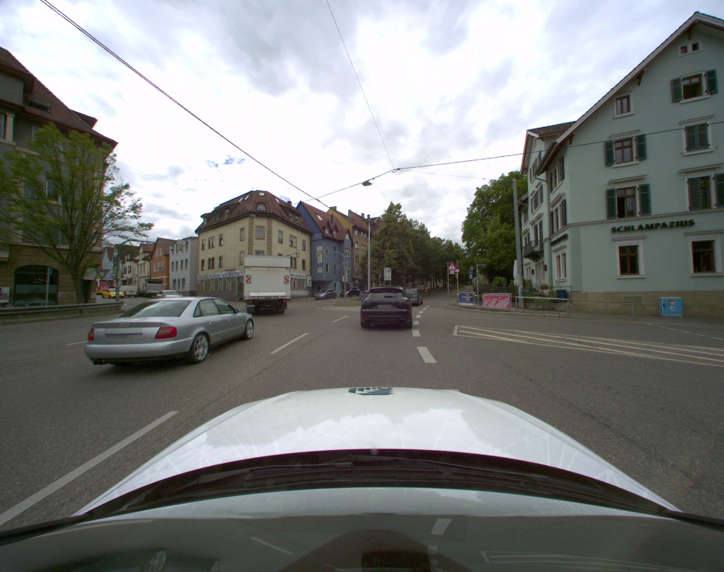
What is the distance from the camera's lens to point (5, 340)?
28.1ft

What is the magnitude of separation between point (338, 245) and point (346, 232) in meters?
3.11

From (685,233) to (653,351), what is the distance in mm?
14734

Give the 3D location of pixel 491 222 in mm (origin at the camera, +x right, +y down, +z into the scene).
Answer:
(17127, -8390, 37306)

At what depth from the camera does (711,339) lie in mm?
8571

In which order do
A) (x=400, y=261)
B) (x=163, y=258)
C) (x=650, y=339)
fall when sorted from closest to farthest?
(x=650, y=339) → (x=400, y=261) → (x=163, y=258)

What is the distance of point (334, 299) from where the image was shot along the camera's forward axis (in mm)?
38496

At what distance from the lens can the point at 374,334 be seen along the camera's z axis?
29.9ft

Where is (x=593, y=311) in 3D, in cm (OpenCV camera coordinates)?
(1414, 170, 1691)

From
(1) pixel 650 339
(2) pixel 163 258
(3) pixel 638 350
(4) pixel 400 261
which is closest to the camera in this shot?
(3) pixel 638 350

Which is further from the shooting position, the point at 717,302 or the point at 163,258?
the point at 163,258

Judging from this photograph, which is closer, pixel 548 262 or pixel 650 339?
pixel 650 339

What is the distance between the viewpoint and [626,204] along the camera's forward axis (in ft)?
54.2

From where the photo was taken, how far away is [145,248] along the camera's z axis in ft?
202

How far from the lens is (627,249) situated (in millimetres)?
19769

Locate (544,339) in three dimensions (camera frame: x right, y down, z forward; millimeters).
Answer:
(5292, 1624, 8072)

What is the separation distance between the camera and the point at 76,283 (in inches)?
671

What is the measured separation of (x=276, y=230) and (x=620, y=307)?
35.9m

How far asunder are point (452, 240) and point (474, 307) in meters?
45.9

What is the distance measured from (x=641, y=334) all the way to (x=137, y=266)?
8230cm

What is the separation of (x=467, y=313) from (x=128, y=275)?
81.7m

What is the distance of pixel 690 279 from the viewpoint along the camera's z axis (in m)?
15.1

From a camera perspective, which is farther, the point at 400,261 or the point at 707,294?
the point at 400,261
